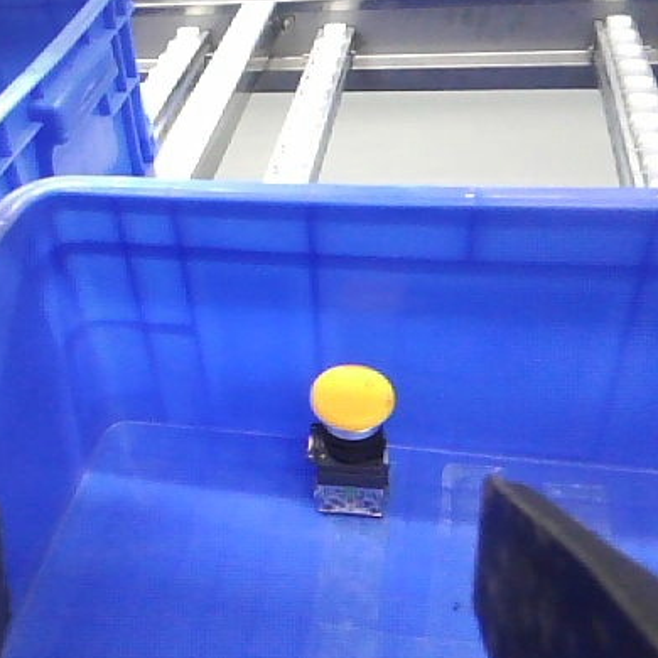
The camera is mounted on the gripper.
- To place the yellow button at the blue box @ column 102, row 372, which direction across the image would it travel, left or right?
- left
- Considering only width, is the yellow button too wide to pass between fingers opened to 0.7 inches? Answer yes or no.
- yes
